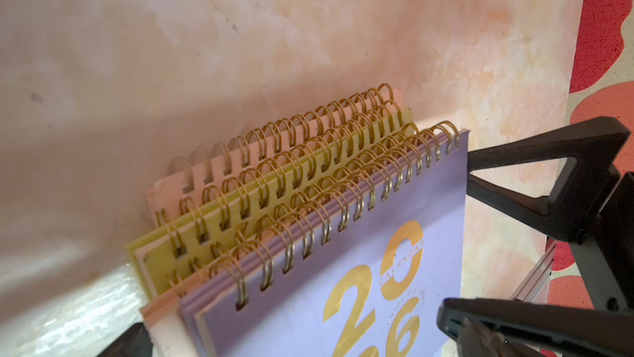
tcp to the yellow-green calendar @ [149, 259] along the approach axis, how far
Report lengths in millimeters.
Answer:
9 millimeters
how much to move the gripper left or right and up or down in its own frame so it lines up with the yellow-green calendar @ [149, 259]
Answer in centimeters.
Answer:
4.7 centimeters to the left, 2.1 centimeters up
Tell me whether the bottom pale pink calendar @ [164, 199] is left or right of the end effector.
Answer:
left
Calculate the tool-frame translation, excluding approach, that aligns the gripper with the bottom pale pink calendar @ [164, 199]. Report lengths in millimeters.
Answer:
49 millimeters to the left, 28 millimeters up
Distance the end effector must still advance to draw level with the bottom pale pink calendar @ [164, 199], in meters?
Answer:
0.029 meters
